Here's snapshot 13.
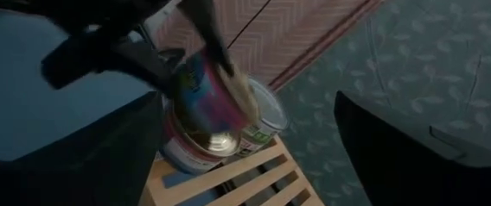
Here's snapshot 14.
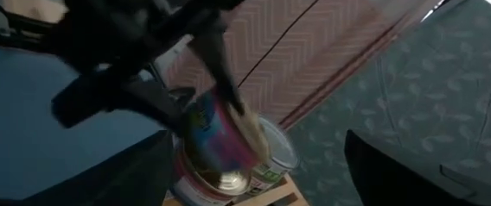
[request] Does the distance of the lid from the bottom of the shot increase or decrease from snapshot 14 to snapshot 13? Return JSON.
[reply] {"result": "increase"}
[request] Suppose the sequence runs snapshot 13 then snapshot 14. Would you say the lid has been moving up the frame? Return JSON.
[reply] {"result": "no"}
